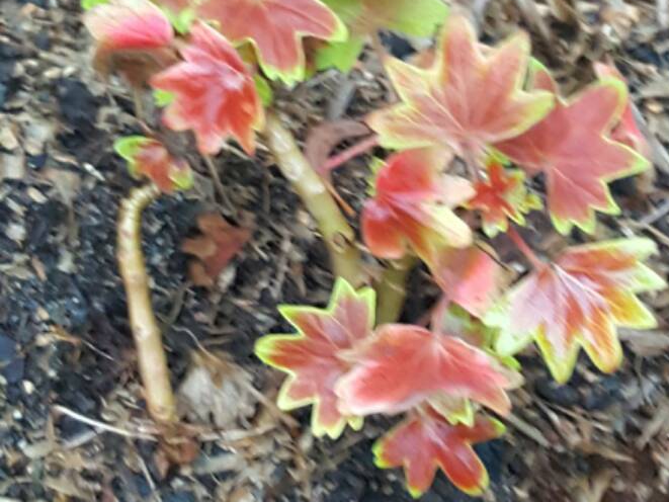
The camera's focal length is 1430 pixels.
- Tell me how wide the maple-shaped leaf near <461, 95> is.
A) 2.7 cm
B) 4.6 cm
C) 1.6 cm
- B) 4.6 cm
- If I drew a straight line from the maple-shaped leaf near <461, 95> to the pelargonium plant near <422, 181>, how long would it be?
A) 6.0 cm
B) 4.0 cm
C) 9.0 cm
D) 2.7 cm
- D) 2.7 cm
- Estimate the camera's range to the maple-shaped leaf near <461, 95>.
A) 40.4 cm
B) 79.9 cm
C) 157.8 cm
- A) 40.4 cm
